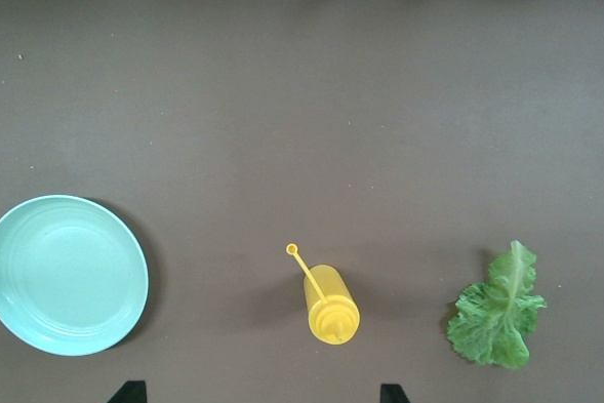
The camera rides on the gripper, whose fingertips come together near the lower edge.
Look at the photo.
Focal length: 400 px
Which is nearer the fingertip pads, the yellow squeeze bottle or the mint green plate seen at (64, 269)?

Go with the yellow squeeze bottle.

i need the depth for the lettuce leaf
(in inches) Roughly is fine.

About 20 inches from the camera.

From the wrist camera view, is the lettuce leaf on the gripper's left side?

nope

